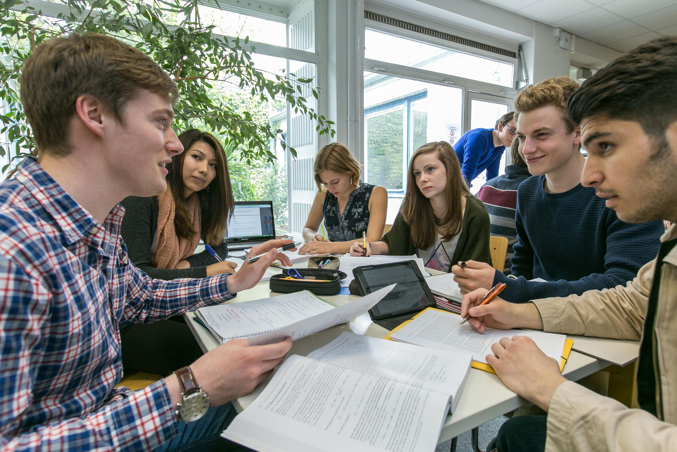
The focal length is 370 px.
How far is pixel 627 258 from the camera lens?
1098 mm

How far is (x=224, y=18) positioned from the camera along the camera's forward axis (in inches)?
131

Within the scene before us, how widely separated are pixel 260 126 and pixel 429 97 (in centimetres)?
316

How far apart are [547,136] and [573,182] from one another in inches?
7.8

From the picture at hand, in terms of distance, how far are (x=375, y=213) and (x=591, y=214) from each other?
1.46 metres

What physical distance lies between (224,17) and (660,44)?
11.3 ft

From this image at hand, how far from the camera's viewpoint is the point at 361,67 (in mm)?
3645

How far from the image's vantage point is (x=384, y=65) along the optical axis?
13.1ft

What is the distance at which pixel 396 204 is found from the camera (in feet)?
15.1

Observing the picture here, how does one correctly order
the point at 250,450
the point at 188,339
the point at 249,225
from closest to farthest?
the point at 250,450
the point at 188,339
the point at 249,225

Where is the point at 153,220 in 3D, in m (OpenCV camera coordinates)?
(-0.76, -0.02, 1.54)

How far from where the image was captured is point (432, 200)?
6.82 feet

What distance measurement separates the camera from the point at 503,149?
374 cm

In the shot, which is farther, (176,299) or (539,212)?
(539,212)

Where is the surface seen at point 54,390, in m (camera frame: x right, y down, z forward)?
(-0.46, 0.27, 0.60)

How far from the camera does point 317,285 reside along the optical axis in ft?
4.09

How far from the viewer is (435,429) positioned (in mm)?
529

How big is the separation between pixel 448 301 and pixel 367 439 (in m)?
0.70

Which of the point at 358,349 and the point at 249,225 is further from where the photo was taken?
the point at 249,225

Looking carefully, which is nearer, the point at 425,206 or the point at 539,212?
the point at 539,212

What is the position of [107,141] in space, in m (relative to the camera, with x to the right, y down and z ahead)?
(-0.46, -0.17, 0.74)

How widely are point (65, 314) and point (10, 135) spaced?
135 cm

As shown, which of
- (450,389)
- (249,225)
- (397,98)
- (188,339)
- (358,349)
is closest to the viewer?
(450,389)
